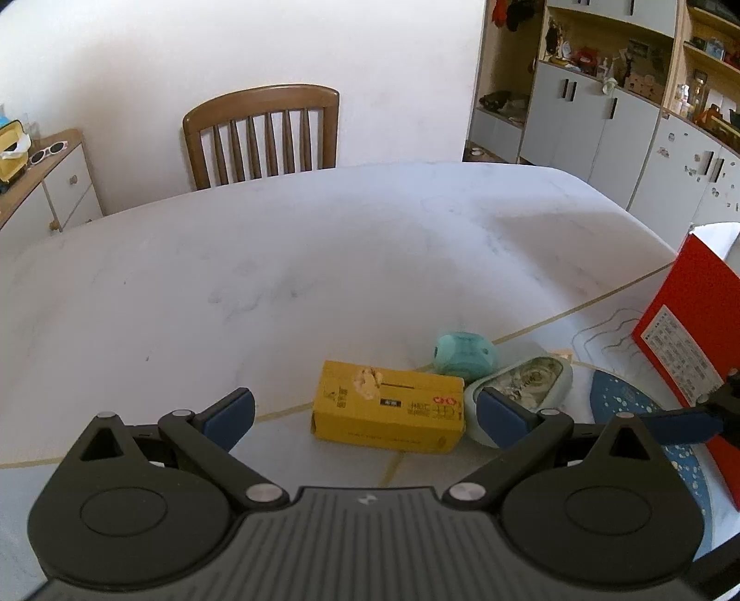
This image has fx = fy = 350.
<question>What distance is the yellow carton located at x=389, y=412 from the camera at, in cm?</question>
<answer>About 15.7 centimetres.</answer>
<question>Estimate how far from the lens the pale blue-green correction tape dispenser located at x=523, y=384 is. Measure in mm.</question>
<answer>About 183 millimetres.</answer>
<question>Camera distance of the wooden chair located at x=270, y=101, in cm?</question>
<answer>About 82.7 centimetres.</answer>
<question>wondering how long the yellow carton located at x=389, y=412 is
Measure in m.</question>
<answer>About 0.073 metres.</answer>
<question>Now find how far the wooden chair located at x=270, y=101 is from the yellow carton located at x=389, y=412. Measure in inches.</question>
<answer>About 37.9 inches.</answer>
